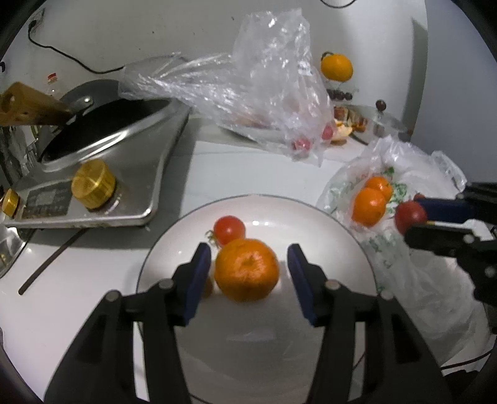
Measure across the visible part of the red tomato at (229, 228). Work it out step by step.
Real size ≈ 3.0 cm
Edge pixels: (211, 236), (243, 223)
Apparent size = √((243 − 211)² + (236 − 223)²) = 35 px
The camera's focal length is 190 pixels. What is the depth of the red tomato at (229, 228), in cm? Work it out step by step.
Distance = focal length × real size / apparent size = 190 × 3.0 / 35 = 16.3 cm
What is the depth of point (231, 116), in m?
0.298
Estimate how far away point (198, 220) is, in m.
0.164
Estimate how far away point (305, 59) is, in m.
0.261
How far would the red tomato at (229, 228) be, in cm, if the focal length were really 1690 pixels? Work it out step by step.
Distance = focal length × real size / apparent size = 1690 × 3.0 / 35 = 144.9 cm
